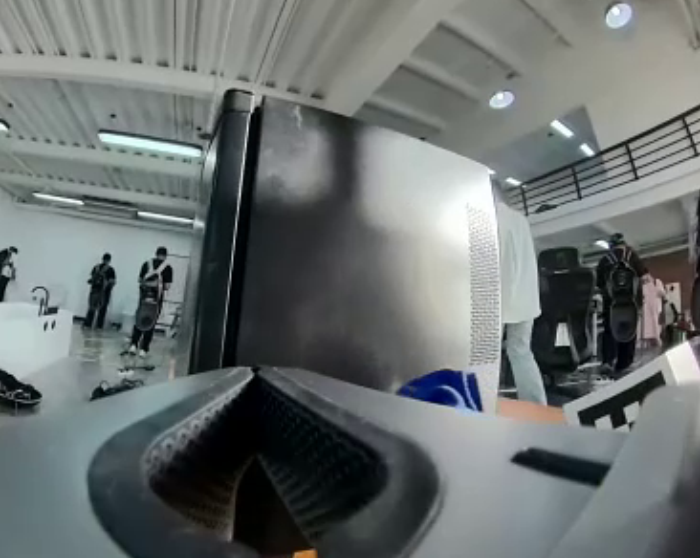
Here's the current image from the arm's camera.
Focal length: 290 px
Operator: Compare the depth of point column 368, row 279 and point column 46, row 113; which is closer to the camera? Use a full sentence.
Robot: Measured from the camera, the closer of point column 368, row 279 and point column 46, row 113 is point column 368, row 279.
Operator: How far off is point column 335, row 236 from point column 102, row 253 in millimeters? Use a full sentence.
Robot: Going straight from point column 102, row 253 to point column 335, row 236 covers 4995 millimeters.
Operator: What's the range from the camera to point column 280, row 308 in millimeters? Use a full sentence.
Robot: Point column 280, row 308 appears at a camera distance of 246 millimeters.
Operator: Which of the two, point column 102, row 253 or point column 335, row 236, is further from the camera? Use a full sentence.
Robot: Comparing how far point column 102, row 253 and point column 335, row 236 are from the camera, the farther is point column 102, row 253.
Operator: What's the distance from my viewpoint to point column 419, row 169 in millimeters? Use a full sentence.
Robot: The distance between the lens and point column 419, row 169 is 349 millimeters.
Operator: how far away is point column 39, row 325 from the camera in this shot
Use millimeters. Use a full sentence.
Robot: Point column 39, row 325 sits 1761 millimeters from the camera.
Operator: Not the pixel distance, the real one: how far is point column 368, row 279 from point column 280, row 308 in millimeters? Use a full sentence.
Robot: The 3D distance between point column 368, row 279 and point column 280, row 308 comes to 95 millimeters.
